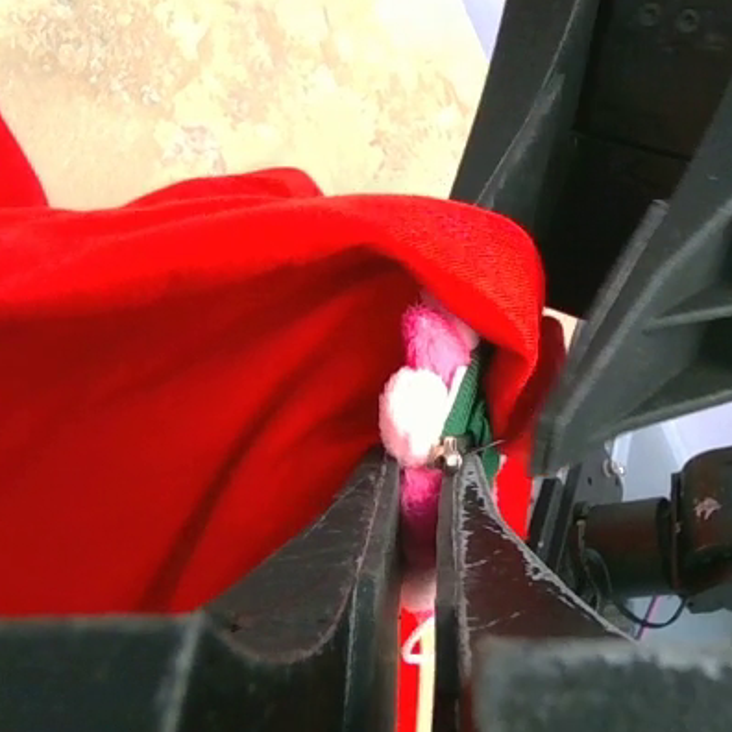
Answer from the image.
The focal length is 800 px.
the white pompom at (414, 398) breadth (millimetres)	11
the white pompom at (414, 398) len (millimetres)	17
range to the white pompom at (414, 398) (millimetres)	136
